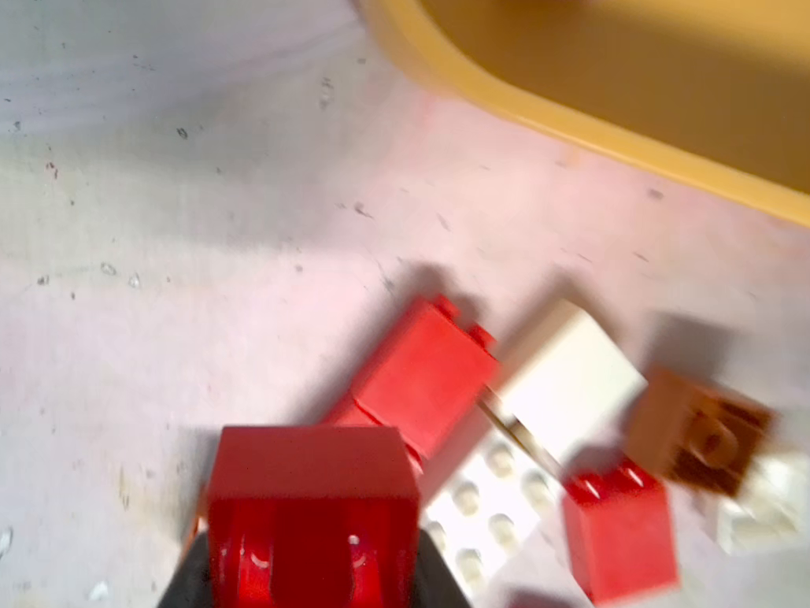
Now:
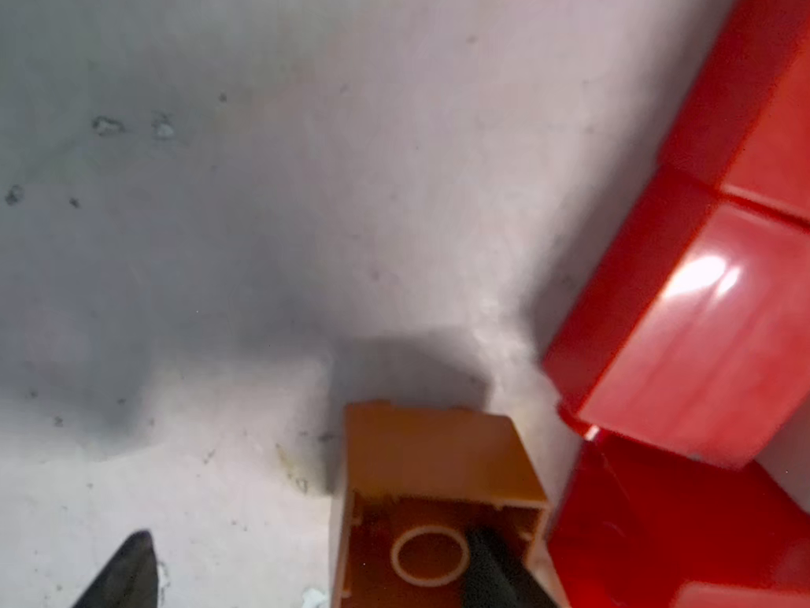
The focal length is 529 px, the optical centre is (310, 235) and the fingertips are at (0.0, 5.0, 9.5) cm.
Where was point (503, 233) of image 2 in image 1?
[275, 391]
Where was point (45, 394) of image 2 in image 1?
out of view
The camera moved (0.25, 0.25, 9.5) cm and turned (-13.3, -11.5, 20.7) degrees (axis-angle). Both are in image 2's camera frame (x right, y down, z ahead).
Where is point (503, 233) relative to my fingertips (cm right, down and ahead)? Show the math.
Match in image 1: (275, 391)
Lens distortion: small, but non-square pixels can throw off triangulation
Depth ≈ 8.9 cm
Right of the camera = (x - centre x) × depth / focal length = (503 - 310) × 8.9 / 529 = 3.2 cm
Down from the camera = (y - centre y) × depth / focal length = (233 - 235) × 8.9 / 529 = 0.0 cm
From the fingertips = (right, down, depth) - fingertips = (3.2, 0.0, 8.9) - (0.0, 5.0, 9.5) = (3.2, -5.0, -0.6) cm
Would closing now pinch that exact spot? no
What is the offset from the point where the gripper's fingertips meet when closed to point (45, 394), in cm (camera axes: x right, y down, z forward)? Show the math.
Match in image 1: out of view, so can't triangulate
Depth ≈ 10.5 cm
Right of the camera ≈ -5.2 cm
Down from the camera ≈ 2.9 cm
From the fingertips = (right, down, depth) - fingertips = (-5.2, 2.9, 10.5) - (0.0, 5.0, 9.5) = (-5.2, -2.1, 1.0) cm
Would closing now pinch that exact spot? no
